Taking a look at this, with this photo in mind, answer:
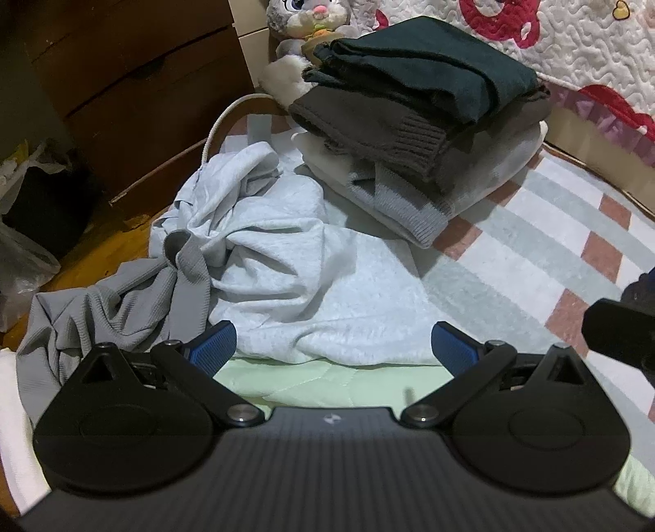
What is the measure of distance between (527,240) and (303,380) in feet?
1.096

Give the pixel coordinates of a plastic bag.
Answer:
(25, 262)

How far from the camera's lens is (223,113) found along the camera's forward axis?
472 millimetres

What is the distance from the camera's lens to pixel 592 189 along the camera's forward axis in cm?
38.8

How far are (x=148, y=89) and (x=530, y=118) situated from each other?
0.602 m

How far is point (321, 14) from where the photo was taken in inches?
20.31

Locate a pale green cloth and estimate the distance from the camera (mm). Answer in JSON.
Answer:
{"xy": [328, 381], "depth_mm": 251}

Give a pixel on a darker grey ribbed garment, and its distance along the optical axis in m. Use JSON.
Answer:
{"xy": [102, 311], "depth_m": 0.265}

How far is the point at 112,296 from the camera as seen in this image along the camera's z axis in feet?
0.952

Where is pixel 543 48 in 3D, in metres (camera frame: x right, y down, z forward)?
(0.372, -0.360, 0.348)

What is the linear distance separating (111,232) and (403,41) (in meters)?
0.685

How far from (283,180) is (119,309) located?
28.6cm

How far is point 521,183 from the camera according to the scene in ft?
1.386

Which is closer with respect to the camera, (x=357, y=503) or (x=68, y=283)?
(x=357, y=503)

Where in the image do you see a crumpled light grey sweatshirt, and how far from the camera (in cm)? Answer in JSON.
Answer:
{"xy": [287, 266], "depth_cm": 28.8}

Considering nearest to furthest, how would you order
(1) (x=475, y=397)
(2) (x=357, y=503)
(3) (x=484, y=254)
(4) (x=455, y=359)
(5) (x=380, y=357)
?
(2) (x=357, y=503), (1) (x=475, y=397), (4) (x=455, y=359), (5) (x=380, y=357), (3) (x=484, y=254)

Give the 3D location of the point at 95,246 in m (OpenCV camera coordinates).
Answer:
(-0.542, -0.016, 0.548)

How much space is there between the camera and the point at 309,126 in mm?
404

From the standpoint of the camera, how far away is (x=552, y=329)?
0.277 meters

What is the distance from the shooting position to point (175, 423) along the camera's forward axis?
5.1 cm

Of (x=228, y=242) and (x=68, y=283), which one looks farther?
(x=68, y=283)
